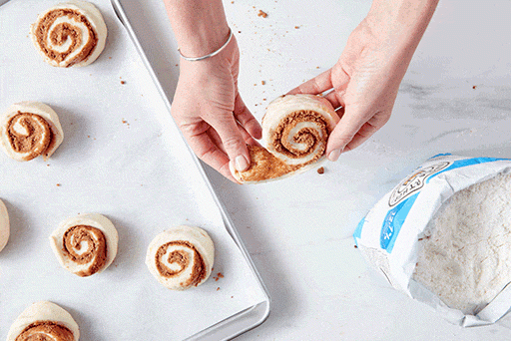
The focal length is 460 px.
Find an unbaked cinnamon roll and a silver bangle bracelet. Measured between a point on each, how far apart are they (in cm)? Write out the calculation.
Unbaked cinnamon roll: pixel (290, 138), depth: about 51.5 cm
Silver bangle bracelet: pixel (211, 54), depth: about 49.6 cm
Difference across the image: about 12.5 cm
Depth difference = 51.5 - 49.6 = 1.9 cm
Straight-line distance = sqrt(difference across the image^2 + depth difference^2) = sqrt(12.5^2 + 1.9^2) = 12.6 cm
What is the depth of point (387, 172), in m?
0.660
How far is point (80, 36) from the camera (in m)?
0.627
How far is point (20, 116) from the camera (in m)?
0.635
